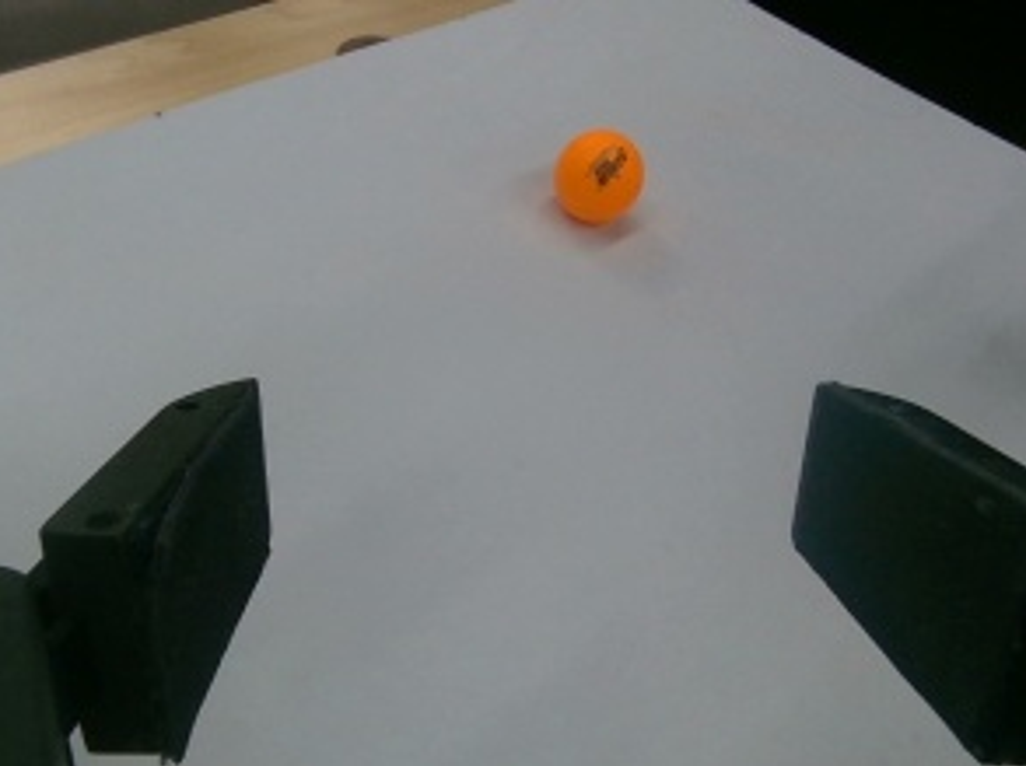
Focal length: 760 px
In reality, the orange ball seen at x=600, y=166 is 38 mm wide.
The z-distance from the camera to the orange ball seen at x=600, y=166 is 327 mm.
